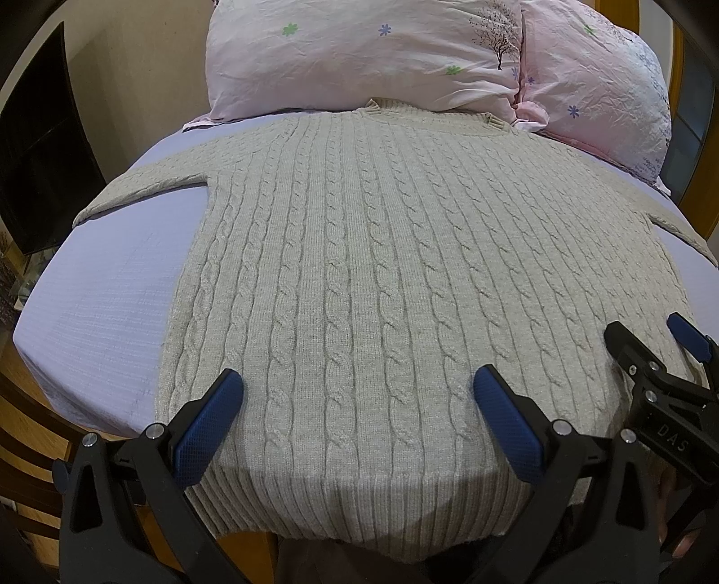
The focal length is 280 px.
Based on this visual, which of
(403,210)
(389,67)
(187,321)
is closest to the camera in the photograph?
(187,321)

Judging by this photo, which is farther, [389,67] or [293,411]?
[389,67]

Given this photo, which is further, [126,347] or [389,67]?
[389,67]

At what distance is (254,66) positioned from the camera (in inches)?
10.73

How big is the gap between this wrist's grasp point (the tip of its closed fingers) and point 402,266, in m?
0.053

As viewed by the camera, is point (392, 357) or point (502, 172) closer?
point (392, 357)

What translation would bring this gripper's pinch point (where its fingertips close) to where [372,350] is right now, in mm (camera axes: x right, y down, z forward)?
(6, -12, -22)

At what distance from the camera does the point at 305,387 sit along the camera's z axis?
0.328 ft

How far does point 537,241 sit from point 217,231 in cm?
19.9

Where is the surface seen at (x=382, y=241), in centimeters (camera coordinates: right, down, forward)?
(1.3, -2.8, 14.5)

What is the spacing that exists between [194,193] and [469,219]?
22.3 centimetres

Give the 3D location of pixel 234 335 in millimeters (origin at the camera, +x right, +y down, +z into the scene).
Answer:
(-54, 18, 113)

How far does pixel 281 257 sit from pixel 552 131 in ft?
1.564

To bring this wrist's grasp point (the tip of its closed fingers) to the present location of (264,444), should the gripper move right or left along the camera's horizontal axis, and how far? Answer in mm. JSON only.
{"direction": "left", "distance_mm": 33}

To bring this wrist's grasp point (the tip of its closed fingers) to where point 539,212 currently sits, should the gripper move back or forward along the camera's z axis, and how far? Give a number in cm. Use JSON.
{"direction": "forward", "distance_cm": 3.5}

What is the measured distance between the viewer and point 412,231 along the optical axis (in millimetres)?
150

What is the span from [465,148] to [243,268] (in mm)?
222

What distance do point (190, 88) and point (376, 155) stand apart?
545mm

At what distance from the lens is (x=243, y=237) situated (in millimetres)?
150

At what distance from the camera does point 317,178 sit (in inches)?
7.33

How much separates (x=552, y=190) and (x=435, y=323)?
0.184 meters

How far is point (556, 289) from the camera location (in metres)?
0.123

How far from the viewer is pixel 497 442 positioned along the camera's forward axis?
0.083 metres

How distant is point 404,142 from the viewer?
0.227m

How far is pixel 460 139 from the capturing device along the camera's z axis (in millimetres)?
239

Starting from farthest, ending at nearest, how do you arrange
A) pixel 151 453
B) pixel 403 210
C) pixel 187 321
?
1. pixel 403 210
2. pixel 187 321
3. pixel 151 453

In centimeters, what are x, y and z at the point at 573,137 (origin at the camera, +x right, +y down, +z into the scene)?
(38.6, -28.0, 32.7)
